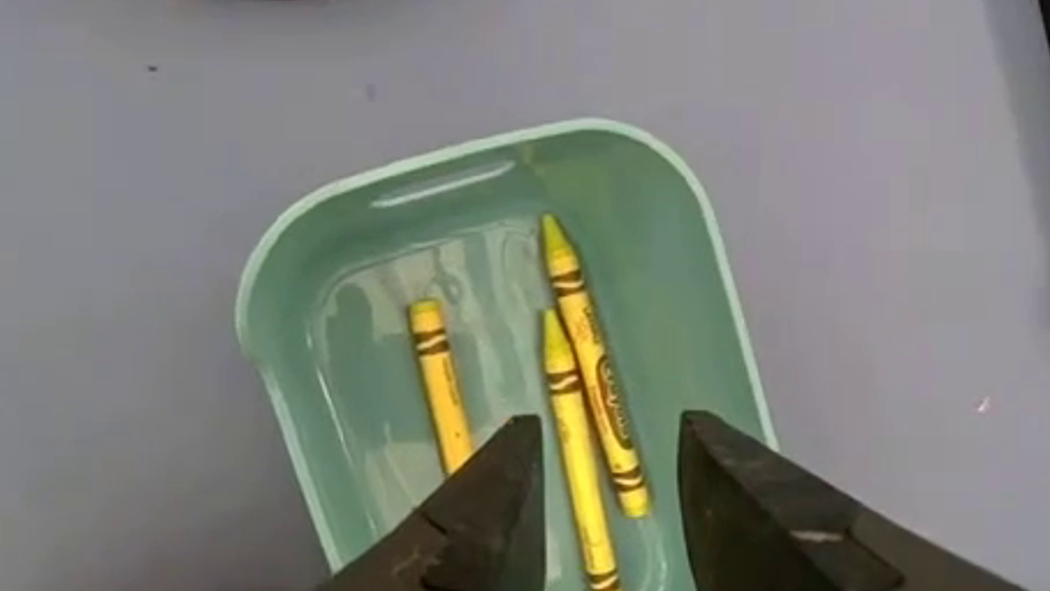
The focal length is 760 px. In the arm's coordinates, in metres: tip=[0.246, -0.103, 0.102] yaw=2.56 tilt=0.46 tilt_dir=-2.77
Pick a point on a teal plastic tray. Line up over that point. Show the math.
Teal plastic tray: at (416, 230)
Spot straight below the gripper: (473, 409)
Gap right in the picture ~ -0.015 m
Gap up in the picture ~ 0.049 m
Picture right, in the arm's axes = (cos(yaw), sin(yaw)) = (cos(2.56), sin(2.56)) = (-0.836, 0.549)
Picture up, in the arm's axes = (-sin(yaw), cos(yaw)) = (-0.549, -0.836)
Move = gap right * picture right + gap up * picture up = -0.015 * (-0.836, 0.549) + 0.049 * (-0.549, -0.836) = (-0.014, -0.049) m
Target = tip + move = (0.246, -0.103) + (-0.014, -0.049) = (0.232, -0.152) m
Distance to move = sqrt((-0.014)**2 + (-0.049)**2) = 0.051 m
Lined up to begin with (within 0.02 m)? 0.051 >= 0.02, so no
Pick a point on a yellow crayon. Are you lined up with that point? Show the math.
Yellow crayon: at (566, 274)
Spot straight below the gripper: (473, 409)
Gap right in the picture ~ 0.026 m
Gap up in the picture ~ 0.037 m
Picture right, in the arm's axes = (cos(yaw), sin(yaw)) = (cos(2.56), sin(2.56)) = (-0.836, 0.549)
Picture up, in the arm's axes = (-sin(yaw), cos(yaw)) = (-0.549, -0.836)
Move = gap right * picture right + gap up * picture up = 0.026 * (-0.836, 0.549) + 0.037 * (-0.549, -0.836) = (-0.042, -0.017) m
Target = tip + move = (0.246, -0.103) + (-0.042, -0.017) = (0.204, -0.120) m
Distance to move = sqrt((-0.042)**2 + (-0.017)**2) = 0.045 m
Lined up (within 0.02 m)? 0.045 >= 0.02, so no
